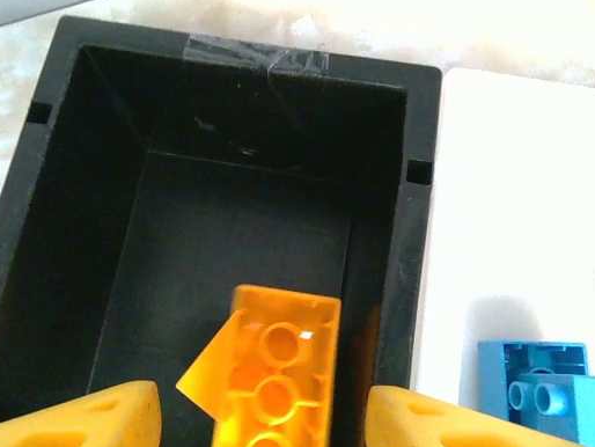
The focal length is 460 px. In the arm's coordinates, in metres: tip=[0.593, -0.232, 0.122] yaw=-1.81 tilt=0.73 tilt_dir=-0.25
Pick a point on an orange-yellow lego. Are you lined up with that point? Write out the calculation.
Orange-yellow lego: at (274, 404)
Going straight down, the gripper lands at: (263, 396)
Offset right in the picture: about 0.003 m
Offset up in the picture: about -0.002 m
Picture right, in the arm's axes = (cos(yaw), sin(yaw)) = (cos(-1.81), sin(-1.81)) = (-0.237, -0.972)
Picture up, in the arm's axes = (-sin(yaw), cos(yaw)) = (0.972, -0.237)
Move = offset right * picture right + offset up * picture up = 0.003 * (-0.237, -0.972) + (-0.002) * (0.972, -0.237) = (-0.003, -0.002) m
Goal = tip + move = (0.593, -0.232) + (-0.003, -0.002) = (0.590, -0.234) m
Length of the move = sqrt((-0.003)^2 + (-0.002)^2) = 0.004 m
Lined up (within 0.02 m)? 0.004 < 0.02, so yes
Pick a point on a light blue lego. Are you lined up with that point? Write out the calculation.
Light blue lego: at (546, 404)
Going straight down, the gripper lands at: (263, 396)
Offset right in the picture: about 0.090 m
Offset up in the picture: about -0.004 m
Picture right, in the arm's axes = (cos(yaw), sin(yaw)) = (cos(-1.81), sin(-1.81)) = (-0.237, -0.972)
Picture up, in the arm's axes = (-sin(yaw), cos(yaw)) = (0.972, -0.237)
Move = offset right * picture right + offset up * picture up = 0.090 * (-0.237, -0.972) + (-0.004) * (0.972, -0.237) = (-0.025, -0.087) m
Goal = tip + move = (0.593, -0.232) + (-0.025, -0.087) = (0.568, -0.319) m
Length of the move = sqrt((-0.025)^2 + (-0.087)^2) = 0.091 m
Lined up (within 0.02 m)? 0.091 >= 0.02, so no
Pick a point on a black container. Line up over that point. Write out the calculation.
Black container: at (245, 63)
Going straight down, the gripper lands at: (263, 396)
Offset right in the picture: about -0.006 m
Offset up in the picture: about 0.098 m
Picture right, in the arm's axes = (cos(yaw), sin(yaw)) = (cos(-1.81), sin(-1.81)) = (-0.237, -0.972)
Picture up, in the arm's axes = (-sin(yaw), cos(yaw)) = (0.972, -0.237)
Move = offset right * picture right + offset up * picture up = -0.006 * (-0.237, -0.972) + 0.098 * (0.972, -0.237) = (0.097, -0.017) m
Goal = tip + move = (0.593, -0.232) + (0.097, -0.017) = (0.690, -0.249) m
Length of the move = sqrt(0.097^2 + (-0.017)^2) = 0.098 m
Lined up to begin with (within 0.02 m)? 0.098 >= 0.02, so no
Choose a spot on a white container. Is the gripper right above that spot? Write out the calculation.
White container: at (523, 190)
Going straight down, the gripper lands at: (263, 396)
Offset right in the picture: about 0.117 m
Offset up in the picture: about 0.085 m
Picture right, in the arm's axes = (cos(yaw), sin(yaw)) = (cos(-1.81), sin(-1.81)) = (-0.237, -0.972)
Picture up, in the arm's axes = (-sin(yaw), cos(yaw)) = (0.972, -0.237)
Move = offset right * picture right + offset up * picture up = 0.117 * (-0.237, -0.972) + 0.085 * (0.972, -0.237) = (0.055, -0.134) m
Goal = tip + move = (0.593, -0.232) + (0.055, -0.134) = (0.648, -0.366) m
Length of the move = sqrt(0.055^2 + (-0.134)^2) = 0.145 m
Lined up (within 0.02 m)? 0.145 >= 0.02, so no
